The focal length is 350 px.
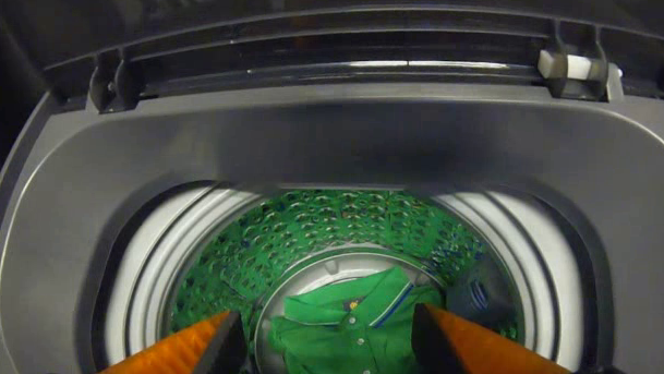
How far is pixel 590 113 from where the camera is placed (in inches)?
4.66

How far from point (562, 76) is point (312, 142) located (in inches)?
4.76

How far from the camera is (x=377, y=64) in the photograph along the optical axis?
151mm

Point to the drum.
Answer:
(338, 230)

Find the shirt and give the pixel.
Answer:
(349, 356)

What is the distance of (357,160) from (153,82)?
0.124 meters

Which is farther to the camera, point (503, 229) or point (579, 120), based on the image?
point (503, 229)

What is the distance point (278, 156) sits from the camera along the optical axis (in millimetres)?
175

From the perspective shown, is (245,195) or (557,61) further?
(245,195)

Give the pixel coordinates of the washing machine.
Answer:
[360, 143]

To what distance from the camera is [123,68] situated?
15.3 centimetres

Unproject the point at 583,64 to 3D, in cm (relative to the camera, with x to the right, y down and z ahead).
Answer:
(11.4, -6.1, 11.8)

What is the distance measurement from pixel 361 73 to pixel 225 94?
6.4 centimetres

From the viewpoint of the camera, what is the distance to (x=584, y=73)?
4.66 inches

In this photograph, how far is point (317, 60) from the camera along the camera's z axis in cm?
15.6

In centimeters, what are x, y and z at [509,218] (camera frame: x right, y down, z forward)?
(10.5, 2.3, 18.9)

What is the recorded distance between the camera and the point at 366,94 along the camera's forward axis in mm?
139

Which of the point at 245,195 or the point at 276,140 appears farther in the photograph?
the point at 245,195

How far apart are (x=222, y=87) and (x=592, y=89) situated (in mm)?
175

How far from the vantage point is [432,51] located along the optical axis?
145mm
